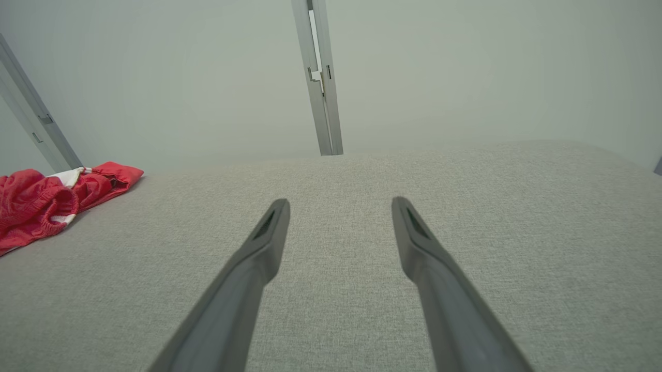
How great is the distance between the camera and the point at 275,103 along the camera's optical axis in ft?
2.48

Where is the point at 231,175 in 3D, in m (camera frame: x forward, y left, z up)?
(0.466, 0.181, 0.017)

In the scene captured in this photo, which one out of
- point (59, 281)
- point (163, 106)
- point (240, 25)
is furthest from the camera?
point (163, 106)

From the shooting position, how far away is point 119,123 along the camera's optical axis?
858 millimetres

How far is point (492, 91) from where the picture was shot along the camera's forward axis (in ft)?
2.19

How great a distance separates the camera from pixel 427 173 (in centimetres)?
37.6

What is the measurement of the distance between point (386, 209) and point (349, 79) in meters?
0.51

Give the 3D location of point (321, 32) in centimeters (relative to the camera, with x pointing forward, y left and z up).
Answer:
(65.1, 2.3, 39.2)

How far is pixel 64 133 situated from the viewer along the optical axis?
905 millimetres

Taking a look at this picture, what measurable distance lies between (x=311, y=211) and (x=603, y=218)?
32.0cm

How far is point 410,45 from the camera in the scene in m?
0.64

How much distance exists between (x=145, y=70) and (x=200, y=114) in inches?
7.86

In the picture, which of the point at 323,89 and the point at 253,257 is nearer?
the point at 253,257

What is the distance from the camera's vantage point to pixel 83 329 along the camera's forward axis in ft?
0.76

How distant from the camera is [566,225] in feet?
0.83

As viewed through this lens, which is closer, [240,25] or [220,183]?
[220,183]

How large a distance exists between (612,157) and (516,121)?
0.36 metres

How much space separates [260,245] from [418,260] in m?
0.05

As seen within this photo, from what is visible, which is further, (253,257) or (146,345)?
(146,345)

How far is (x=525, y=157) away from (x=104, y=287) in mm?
585

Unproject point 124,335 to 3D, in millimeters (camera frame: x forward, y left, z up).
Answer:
(221, 186, -135)

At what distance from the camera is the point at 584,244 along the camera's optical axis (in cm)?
23.2

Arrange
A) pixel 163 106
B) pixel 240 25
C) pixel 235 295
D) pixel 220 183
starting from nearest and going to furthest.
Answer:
pixel 235 295, pixel 220 183, pixel 240 25, pixel 163 106
